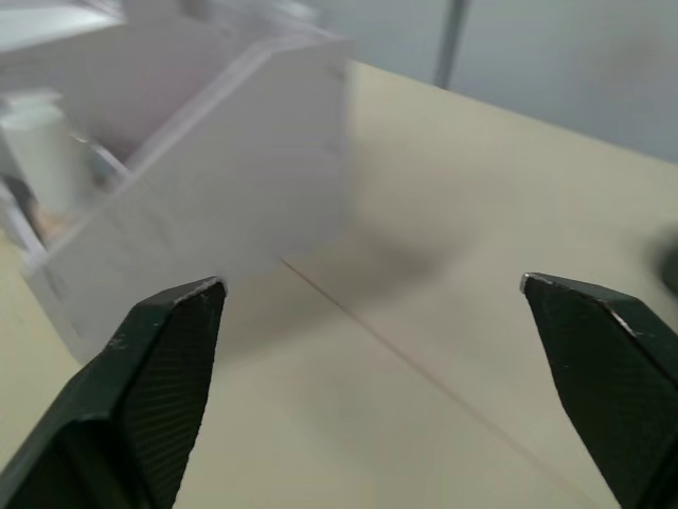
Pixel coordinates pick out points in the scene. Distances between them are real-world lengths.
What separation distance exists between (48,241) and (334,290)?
15.4cm

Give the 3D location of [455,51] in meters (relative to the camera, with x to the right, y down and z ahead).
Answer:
(0.207, -0.365, 0.752)

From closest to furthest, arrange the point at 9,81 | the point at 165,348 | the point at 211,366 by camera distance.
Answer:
the point at 165,348
the point at 211,366
the point at 9,81

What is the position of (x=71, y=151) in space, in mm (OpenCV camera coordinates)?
(-114, -42, 172)

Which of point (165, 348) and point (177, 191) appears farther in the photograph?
point (177, 191)

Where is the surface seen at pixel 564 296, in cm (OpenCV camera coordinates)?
(4.5, 0.9, 8.3)

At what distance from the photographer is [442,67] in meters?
0.776

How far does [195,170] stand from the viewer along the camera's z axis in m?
0.198

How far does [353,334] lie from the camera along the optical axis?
0.239 m

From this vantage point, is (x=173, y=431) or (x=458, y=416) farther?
(x=458, y=416)

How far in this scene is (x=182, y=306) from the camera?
0.244 ft

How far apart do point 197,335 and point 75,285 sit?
144 millimetres

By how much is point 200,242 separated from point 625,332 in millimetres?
199

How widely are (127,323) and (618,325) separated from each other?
0.263ft

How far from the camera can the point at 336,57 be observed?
220mm

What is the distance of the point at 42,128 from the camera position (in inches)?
6.44

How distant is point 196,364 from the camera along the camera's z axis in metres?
0.078

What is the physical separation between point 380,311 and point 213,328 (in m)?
0.172

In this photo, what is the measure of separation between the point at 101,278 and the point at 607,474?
20.4 centimetres

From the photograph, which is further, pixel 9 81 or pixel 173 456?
pixel 9 81

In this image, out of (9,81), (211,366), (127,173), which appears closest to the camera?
(211,366)

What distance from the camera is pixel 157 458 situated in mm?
62

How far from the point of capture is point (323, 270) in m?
0.279
